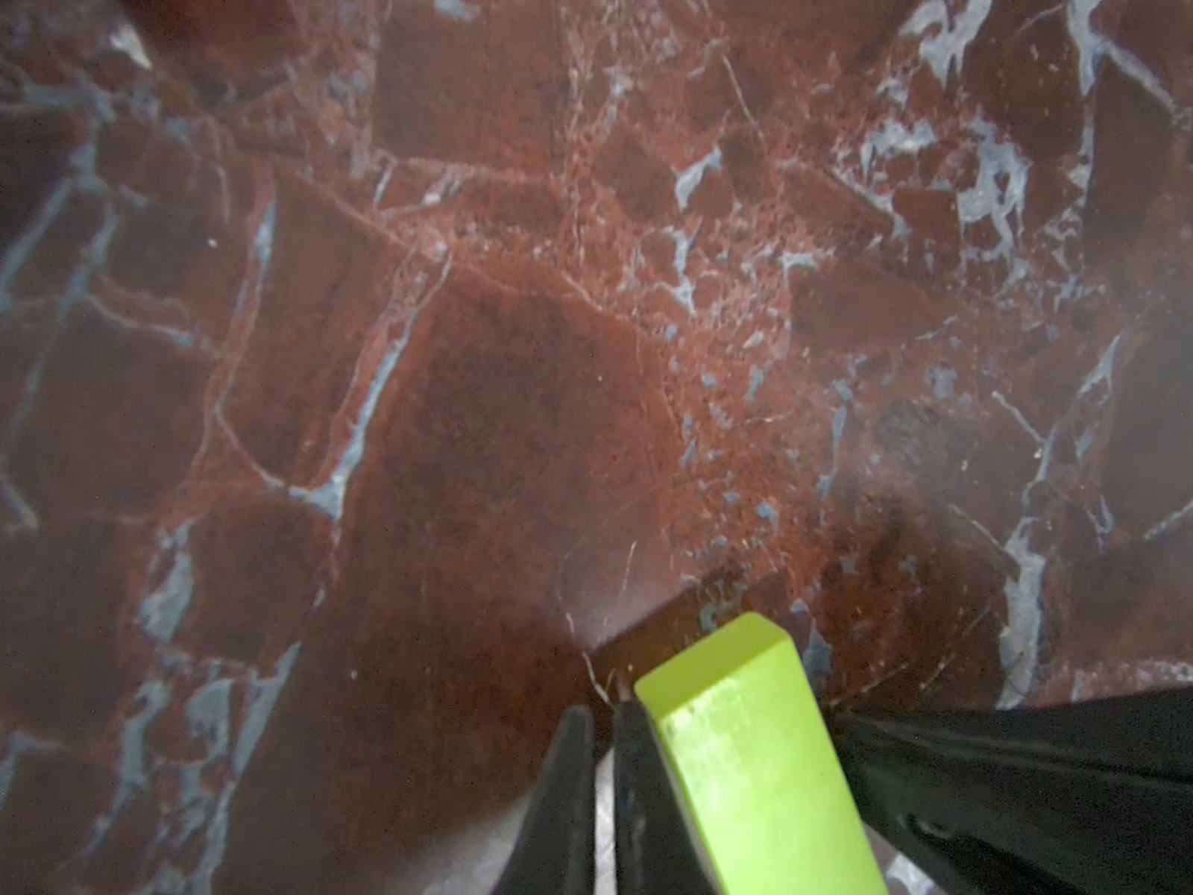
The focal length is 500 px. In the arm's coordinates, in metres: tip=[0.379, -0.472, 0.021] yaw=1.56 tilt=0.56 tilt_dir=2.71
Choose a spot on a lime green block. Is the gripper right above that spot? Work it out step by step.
Lime green block: pixel (730, 703)
Where the gripper would land: (598, 716)
Error right in the picture ≈ 0.021 m
Error up in the picture ≈ 0.007 m
Picture right, in the arm's axes = (cos(yaw), sin(yaw)) = (cos(1.56), sin(1.56)) = (0.011, 1.000)
Picture up, in the arm's axes = (-sin(yaw), cos(yaw)) = (-1.000, 0.011)
Move = error right · picture right + error up · picture up = 0.021 · (0.011, 1.000) + 0.007 · (-1.000, 0.011) = (-0.007, 0.021) m
Goal = tip + move = (0.379, -0.472) + (-0.007, 0.021) = (0.372, -0.451) m
Length of the move = √((-0.007)² + 0.021²) = 0.022 m
Lined up (within 0.02 m)? 0.022 ≥ 0.02, so no
